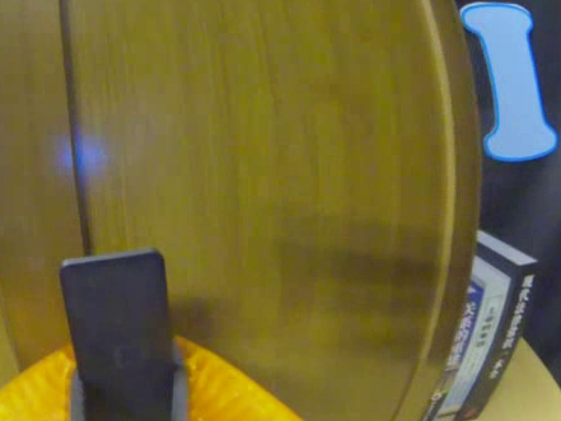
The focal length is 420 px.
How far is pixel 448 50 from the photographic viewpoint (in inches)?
8.97

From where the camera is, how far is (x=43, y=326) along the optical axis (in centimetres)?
13.1

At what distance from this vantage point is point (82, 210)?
13.8 centimetres

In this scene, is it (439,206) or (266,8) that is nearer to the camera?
(266,8)

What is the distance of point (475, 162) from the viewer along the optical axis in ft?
0.83

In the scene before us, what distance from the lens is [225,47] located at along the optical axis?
0.497 feet

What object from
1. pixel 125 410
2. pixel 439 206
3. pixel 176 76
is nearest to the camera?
pixel 125 410

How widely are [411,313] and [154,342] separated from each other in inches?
7.22

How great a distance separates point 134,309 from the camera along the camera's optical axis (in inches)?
4.41

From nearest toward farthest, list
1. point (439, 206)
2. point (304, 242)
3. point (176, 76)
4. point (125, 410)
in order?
1. point (125, 410)
2. point (176, 76)
3. point (304, 242)
4. point (439, 206)

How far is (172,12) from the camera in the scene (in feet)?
0.45

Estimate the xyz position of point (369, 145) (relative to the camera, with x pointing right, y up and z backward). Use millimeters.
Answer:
(46, 34, -199)

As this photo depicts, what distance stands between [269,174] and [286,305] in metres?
0.07

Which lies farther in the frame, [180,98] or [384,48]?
[384,48]

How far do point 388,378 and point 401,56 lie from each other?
22.2 centimetres

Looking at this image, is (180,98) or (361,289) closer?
(180,98)

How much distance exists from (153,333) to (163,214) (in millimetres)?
56

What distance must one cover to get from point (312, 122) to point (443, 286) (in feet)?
0.54

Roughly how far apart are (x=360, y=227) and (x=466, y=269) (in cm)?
12.1

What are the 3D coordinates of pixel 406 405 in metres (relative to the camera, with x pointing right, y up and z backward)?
(0.113, -0.167, -0.278)

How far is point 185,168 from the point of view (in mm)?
153

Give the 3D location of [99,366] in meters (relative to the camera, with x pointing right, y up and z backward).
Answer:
(-0.049, -0.054, -0.104)

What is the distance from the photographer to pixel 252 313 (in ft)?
0.59
